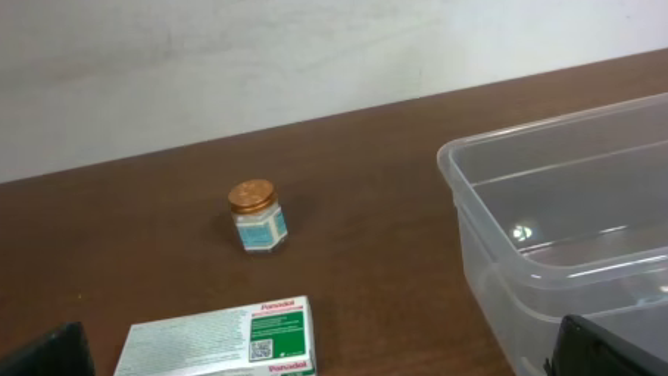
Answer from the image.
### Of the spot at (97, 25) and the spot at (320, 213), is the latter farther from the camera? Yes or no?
No

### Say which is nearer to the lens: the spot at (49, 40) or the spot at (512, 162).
spot at (512, 162)

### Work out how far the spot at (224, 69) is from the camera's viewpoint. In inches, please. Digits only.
23.5

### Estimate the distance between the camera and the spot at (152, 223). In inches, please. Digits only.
18.9

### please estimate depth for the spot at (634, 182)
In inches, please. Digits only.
12.5

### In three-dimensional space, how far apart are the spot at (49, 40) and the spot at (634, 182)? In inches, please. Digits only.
24.5

